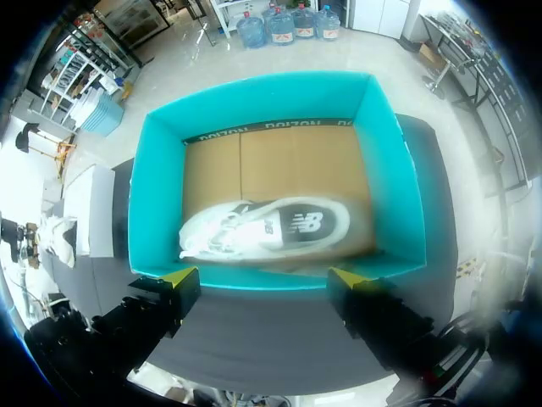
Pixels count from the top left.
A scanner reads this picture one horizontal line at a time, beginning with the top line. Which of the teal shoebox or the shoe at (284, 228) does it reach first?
the teal shoebox
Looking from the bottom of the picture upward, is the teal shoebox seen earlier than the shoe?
no
